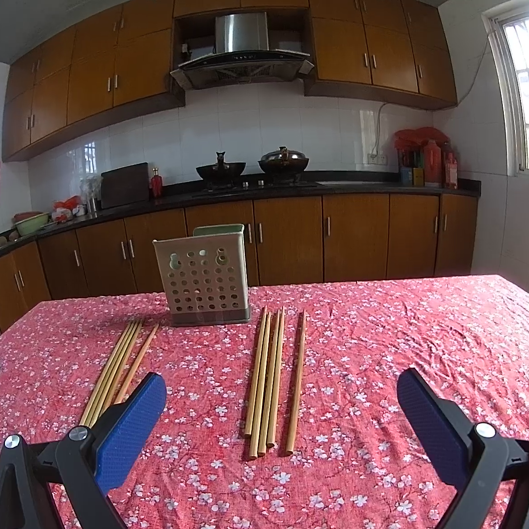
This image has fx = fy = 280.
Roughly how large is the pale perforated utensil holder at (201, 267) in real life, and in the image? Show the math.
Actual size ~ 15.6 cm
Edge pixels: (197, 228), (205, 324)
Size in pixels = sqrt((205 - 197)**2 + (324 - 228)**2) = 96 px
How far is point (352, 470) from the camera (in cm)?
19.6
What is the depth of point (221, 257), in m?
0.39
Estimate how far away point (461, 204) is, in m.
1.55
